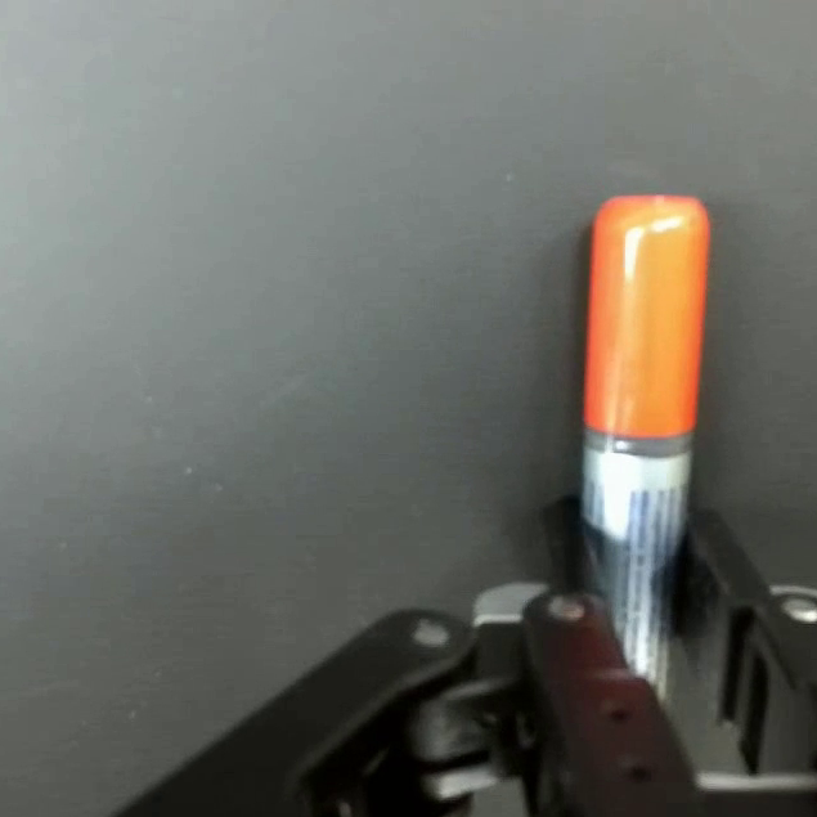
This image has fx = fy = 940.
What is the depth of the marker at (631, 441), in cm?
15.4
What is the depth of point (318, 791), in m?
0.10
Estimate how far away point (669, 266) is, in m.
0.14
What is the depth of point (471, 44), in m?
0.15
